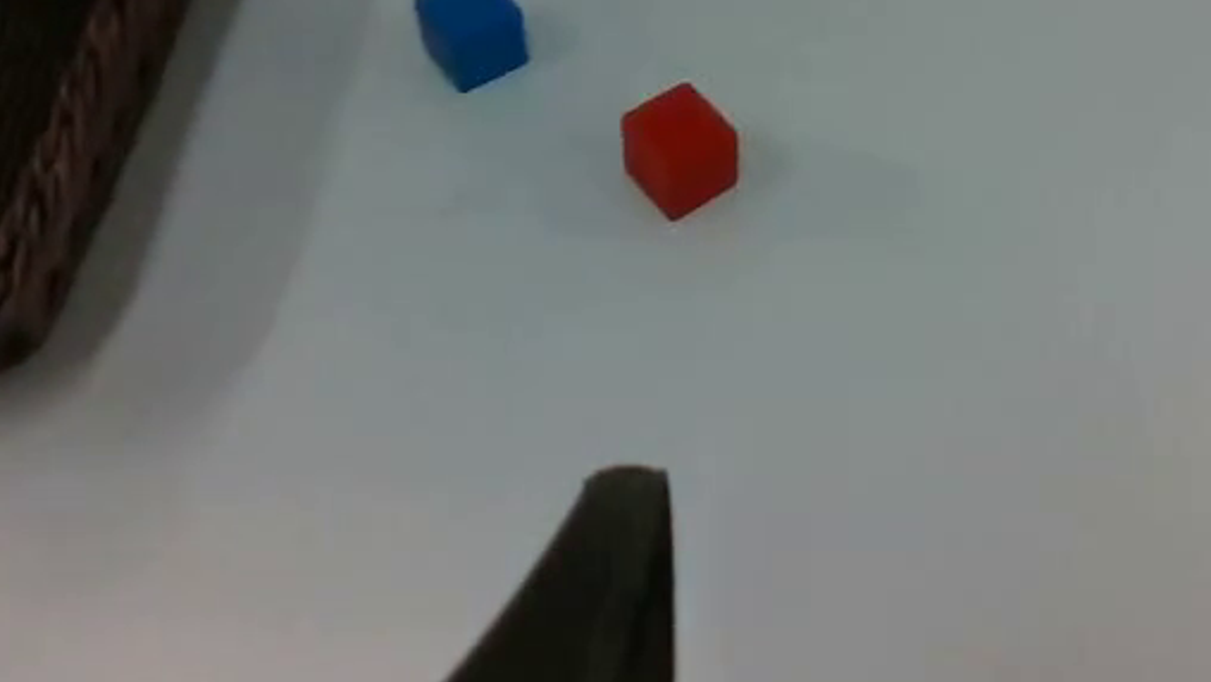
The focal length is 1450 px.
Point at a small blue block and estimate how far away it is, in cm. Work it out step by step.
Position in the image: (466, 13)
Edge pixels: (429, 49), (517, 7)
Size in the image = √((517 − 429)² + (49 − 7)²) = 98 px
Real size ≈ 3.6 cm
Depth = focal length × real size / size in the image = 1450 × 3.6 / 98 = 53.3 cm
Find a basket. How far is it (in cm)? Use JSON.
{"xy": [79, 125], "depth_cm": 43.9}
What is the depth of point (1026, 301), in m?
0.463
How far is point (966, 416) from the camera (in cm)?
43.7
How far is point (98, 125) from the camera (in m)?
0.454
